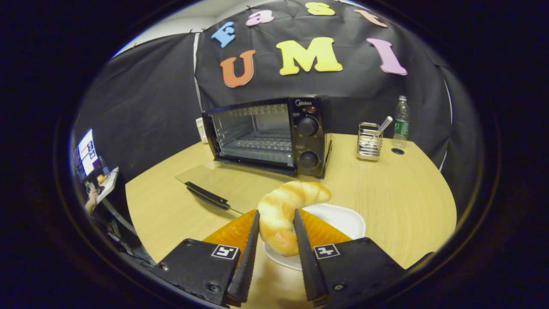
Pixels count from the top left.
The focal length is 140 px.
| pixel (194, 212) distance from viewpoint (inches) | 9.8 |
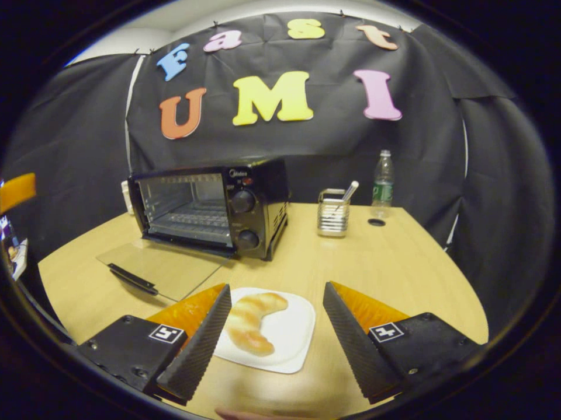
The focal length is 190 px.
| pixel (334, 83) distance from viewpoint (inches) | 24.5 |
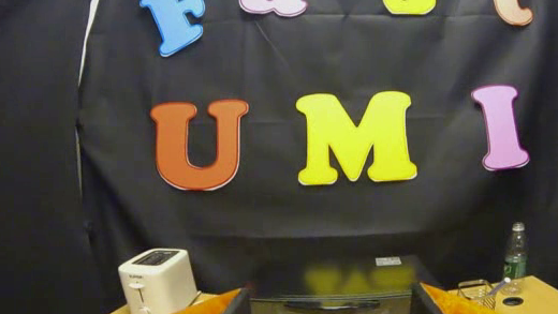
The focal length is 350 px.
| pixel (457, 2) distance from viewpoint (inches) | 35.8 |
